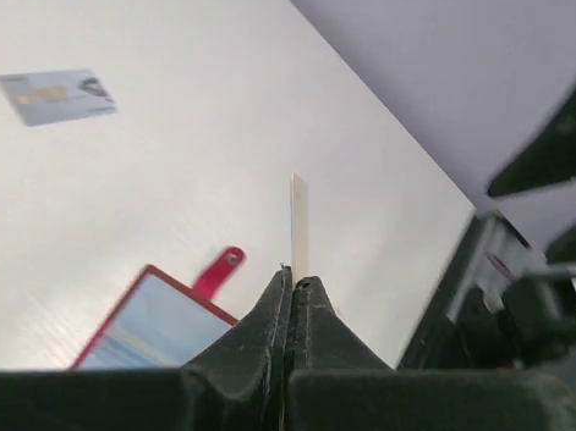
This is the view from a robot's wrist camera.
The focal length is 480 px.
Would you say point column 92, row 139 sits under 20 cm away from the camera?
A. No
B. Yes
A.
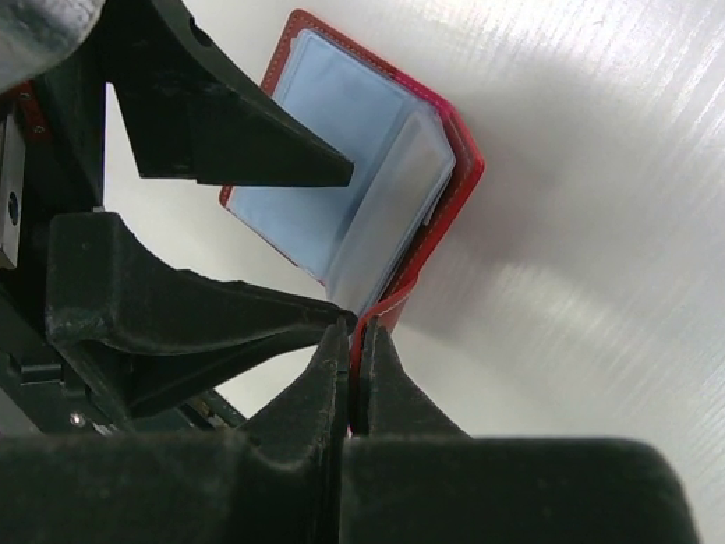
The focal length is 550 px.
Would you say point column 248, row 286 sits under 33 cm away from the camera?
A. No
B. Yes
B.
